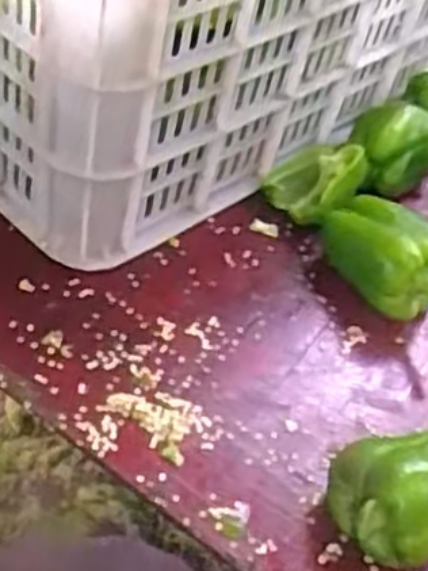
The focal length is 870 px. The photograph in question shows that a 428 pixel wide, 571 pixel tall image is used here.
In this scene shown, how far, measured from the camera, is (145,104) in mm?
598

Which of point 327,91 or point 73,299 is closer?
point 73,299

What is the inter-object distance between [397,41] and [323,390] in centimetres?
35.0

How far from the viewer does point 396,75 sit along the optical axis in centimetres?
84.8

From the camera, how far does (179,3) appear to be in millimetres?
564

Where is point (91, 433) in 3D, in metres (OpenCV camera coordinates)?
(-0.082, 0.098, 0.580)

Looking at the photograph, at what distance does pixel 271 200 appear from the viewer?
0.77 metres

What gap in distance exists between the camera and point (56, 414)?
58.9cm

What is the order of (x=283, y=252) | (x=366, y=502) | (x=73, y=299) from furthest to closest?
(x=283, y=252) > (x=73, y=299) > (x=366, y=502)

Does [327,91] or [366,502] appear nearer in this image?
[366,502]

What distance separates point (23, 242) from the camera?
27.18 inches

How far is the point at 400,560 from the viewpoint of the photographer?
544 millimetres

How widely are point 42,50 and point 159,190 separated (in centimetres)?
16.7

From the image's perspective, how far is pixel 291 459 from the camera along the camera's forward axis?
0.60 m

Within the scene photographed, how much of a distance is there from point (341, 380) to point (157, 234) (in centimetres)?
18.6

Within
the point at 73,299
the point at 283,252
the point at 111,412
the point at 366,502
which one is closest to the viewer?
the point at 366,502

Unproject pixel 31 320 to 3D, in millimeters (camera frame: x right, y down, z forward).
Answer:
(-136, 26, 642)

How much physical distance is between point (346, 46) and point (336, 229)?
163 millimetres

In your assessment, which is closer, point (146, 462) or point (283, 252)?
point (146, 462)

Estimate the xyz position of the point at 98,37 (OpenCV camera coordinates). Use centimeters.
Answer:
(-7.2, -15.6, 53.3)

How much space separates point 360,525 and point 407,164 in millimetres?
356

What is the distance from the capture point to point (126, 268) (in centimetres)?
69.6

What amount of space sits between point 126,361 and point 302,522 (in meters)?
0.16
